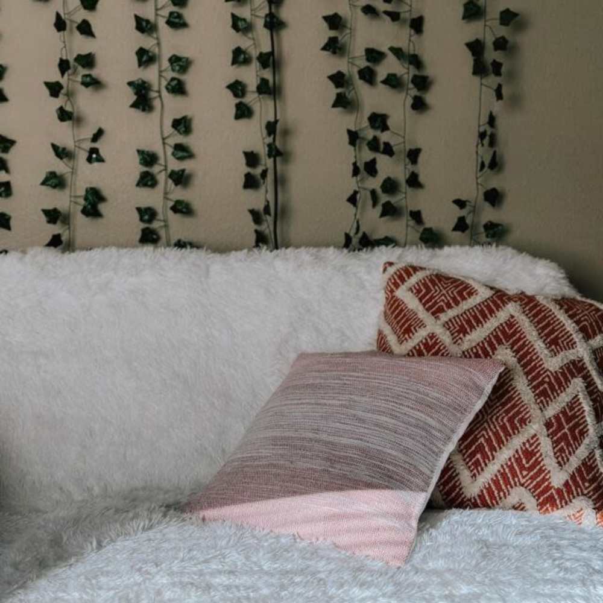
Q: Grasp planning: width of the decorative pillow near (350, 448) in meters? Round it. Number only.
A: 0.4
